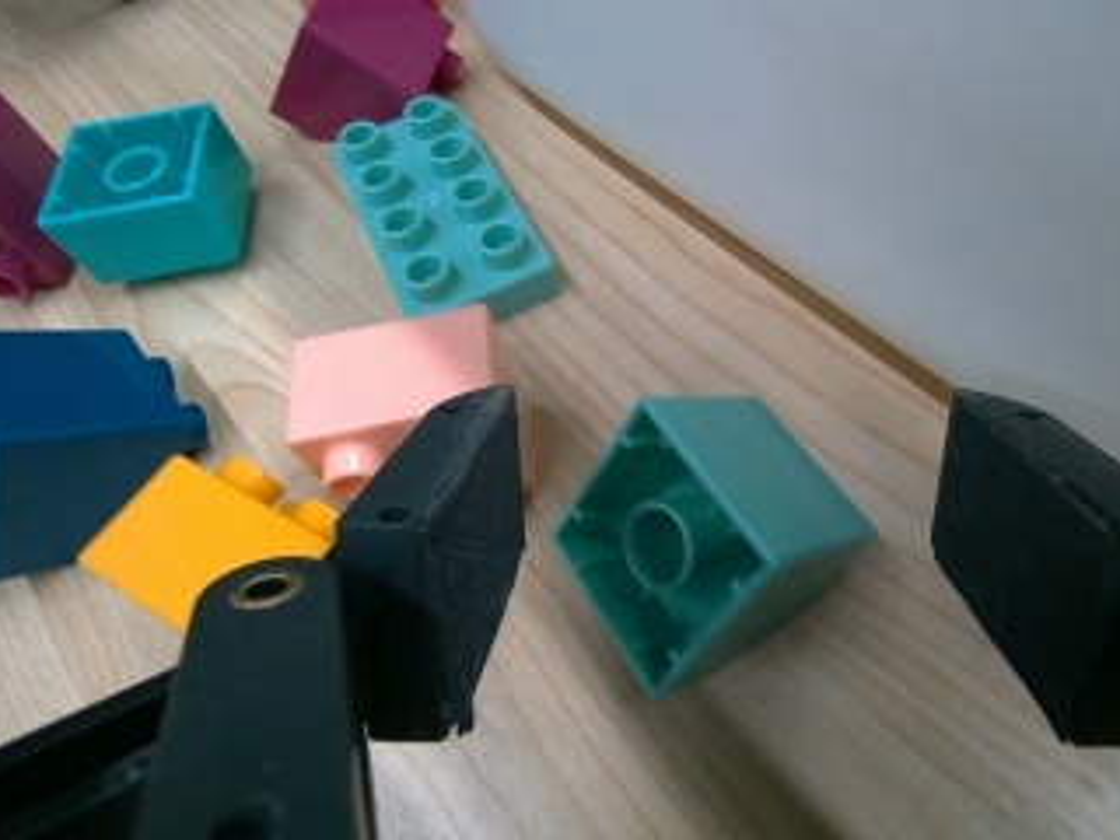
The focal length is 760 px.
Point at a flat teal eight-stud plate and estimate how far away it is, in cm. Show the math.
Pixel: (442, 204)
Endpoints: (376, 249), (504, 185)
Size in the image = sqrt((504 - 376)^2 + (249 - 185)^2) = 143 px
Physical size ≈ 3.0 cm
Distance from the camera = focal length * physical size / size in the image = 760 * 3.0 / 143 = 15.9 cm
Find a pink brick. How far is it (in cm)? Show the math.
Pixel: (393, 397)
Endpoints: (293, 446), (462, 310)
Size in the image = sqrt((462 - 293)^2 + (446 - 310)^2) = 217 px
Physical size ≈ 3.2 cm
Distance from the camera = focal length * physical size / size in the image = 760 * 3.2 / 217 = 11.2 cm
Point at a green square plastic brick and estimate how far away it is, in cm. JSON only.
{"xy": [705, 533], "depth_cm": 11.0}
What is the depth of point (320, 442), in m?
0.111
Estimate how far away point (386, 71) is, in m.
0.177
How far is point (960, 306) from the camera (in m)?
0.114
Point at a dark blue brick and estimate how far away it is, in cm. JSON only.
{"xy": [40, 439], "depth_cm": 12.0}
